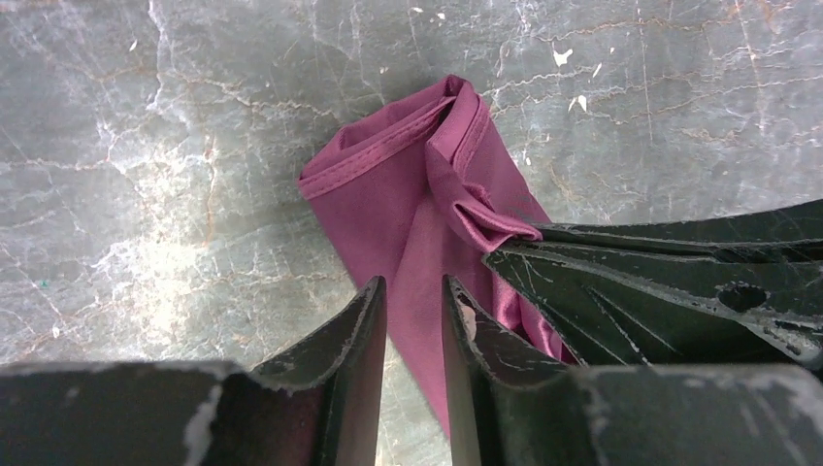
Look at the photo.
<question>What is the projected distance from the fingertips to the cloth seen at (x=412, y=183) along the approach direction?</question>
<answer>0.044 m</answer>
